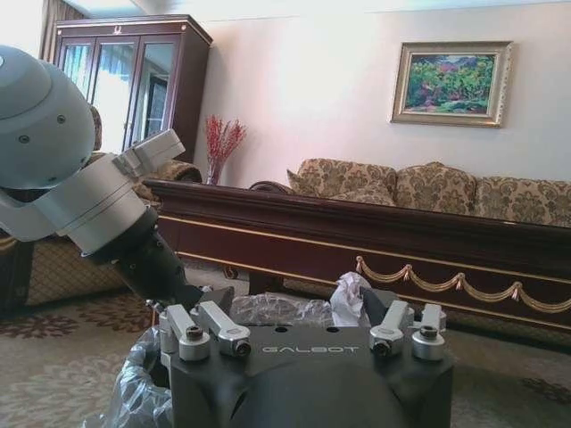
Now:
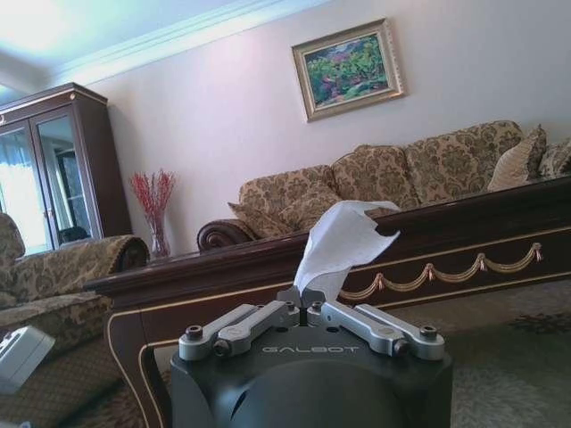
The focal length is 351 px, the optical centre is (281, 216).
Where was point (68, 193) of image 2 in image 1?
[148, 114]
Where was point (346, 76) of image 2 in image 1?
[446, 89]
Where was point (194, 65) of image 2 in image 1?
[301, 32]
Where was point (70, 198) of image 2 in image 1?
[149, 119]
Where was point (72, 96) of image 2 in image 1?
[183, 27]
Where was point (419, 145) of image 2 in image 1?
[495, 181]
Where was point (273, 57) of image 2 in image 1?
[380, 47]
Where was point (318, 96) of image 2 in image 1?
[411, 100]
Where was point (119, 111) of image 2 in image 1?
[220, 54]
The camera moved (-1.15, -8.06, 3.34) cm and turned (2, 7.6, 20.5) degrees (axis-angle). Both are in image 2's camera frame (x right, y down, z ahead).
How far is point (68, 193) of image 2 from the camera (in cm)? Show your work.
Match in image 1: (148, 114)
Lens distortion: small
Corrected for the turn = (148, 114) rotated by (-2, -7.6, -20.5) degrees = (66, 185)
Parallax in y = 185 - 193 = -8 px, too small to triangulate
Depth by eye: about 299.0 cm
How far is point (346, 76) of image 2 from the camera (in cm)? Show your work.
Match in image 1: (446, 89)
Lens distortion: small
Corrected for the turn = (446, 89) rotated by (-2, -7.6, -20.5) degrees = (343, 69)
Parallax in y = 69 - 76 = -7 px, too small to triangulate
Depth by eye: about 286.2 cm
